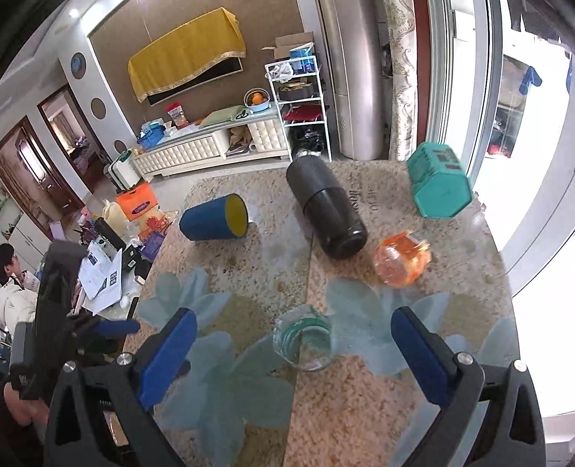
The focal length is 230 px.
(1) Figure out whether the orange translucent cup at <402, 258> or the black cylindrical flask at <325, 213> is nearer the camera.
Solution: the orange translucent cup
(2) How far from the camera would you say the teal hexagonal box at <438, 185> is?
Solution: roughly 28.7cm
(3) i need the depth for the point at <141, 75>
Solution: roughly 147.3cm
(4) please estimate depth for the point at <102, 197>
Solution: roughly 273.7cm
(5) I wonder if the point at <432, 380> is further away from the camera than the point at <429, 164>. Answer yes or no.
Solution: no
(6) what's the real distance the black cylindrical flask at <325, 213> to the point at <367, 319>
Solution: roughly 15.3cm
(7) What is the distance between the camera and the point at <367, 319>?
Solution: roughly 27.3cm
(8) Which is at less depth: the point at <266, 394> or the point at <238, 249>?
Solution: the point at <266, 394>
